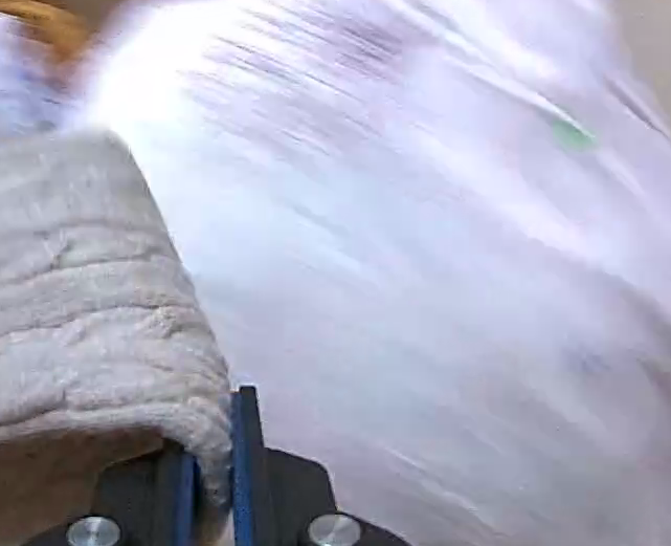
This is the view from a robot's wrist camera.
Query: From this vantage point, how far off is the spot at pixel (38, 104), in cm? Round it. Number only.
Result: 31
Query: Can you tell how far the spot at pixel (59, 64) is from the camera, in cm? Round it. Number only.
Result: 34
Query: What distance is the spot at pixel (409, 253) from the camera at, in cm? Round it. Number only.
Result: 31
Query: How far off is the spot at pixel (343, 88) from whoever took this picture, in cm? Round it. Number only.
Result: 31
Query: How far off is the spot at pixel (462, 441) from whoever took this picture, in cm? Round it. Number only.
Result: 32
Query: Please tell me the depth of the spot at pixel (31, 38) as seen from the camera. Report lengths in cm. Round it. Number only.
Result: 33
